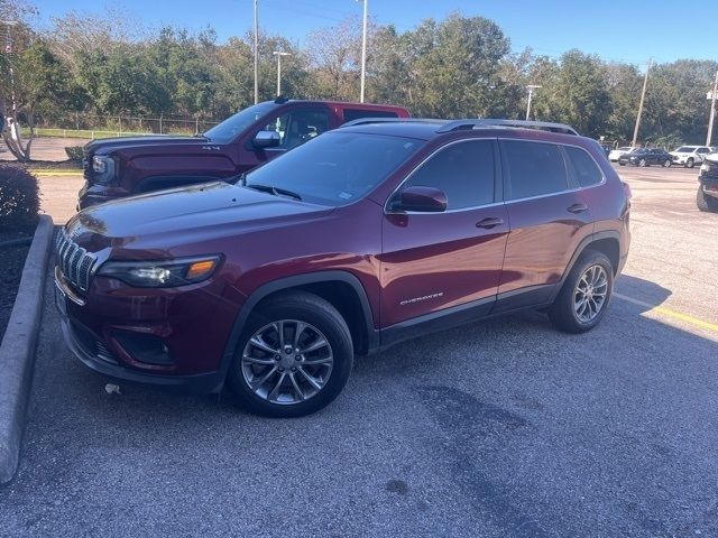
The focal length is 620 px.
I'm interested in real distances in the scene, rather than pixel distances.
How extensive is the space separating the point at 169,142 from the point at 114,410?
4092mm

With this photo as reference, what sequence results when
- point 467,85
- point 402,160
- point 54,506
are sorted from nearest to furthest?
point 54,506
point 402,160
point 467,85

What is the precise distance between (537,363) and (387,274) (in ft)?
5.53

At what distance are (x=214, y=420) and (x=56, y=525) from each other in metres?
1.07

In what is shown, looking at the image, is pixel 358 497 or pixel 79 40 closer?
pixel 358 497

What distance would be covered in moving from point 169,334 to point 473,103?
55.5 metres

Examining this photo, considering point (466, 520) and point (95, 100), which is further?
point (95, 100)

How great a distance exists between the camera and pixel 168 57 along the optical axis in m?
45.0

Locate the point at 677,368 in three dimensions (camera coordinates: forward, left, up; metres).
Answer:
(4.89, -2.52, -0.79)

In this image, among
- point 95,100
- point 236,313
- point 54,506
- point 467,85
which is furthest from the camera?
point 467,85

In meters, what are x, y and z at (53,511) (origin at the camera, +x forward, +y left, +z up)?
(2.78, 1.38, -1.09)

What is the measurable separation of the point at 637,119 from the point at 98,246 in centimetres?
6559

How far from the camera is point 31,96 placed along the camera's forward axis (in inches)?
685

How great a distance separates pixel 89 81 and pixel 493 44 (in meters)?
40.3

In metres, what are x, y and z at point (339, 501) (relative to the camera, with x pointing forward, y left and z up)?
(2.98, 0.09, -1.13)

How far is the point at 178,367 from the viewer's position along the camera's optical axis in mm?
3291

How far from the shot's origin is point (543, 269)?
502 centimetres

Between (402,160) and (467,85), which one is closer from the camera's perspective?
(402,160)

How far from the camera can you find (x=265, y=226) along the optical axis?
3.50m

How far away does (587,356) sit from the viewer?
5023 millimetres

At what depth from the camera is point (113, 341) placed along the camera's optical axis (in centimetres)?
327

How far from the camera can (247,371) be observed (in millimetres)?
3564

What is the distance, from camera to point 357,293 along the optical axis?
3787 mm
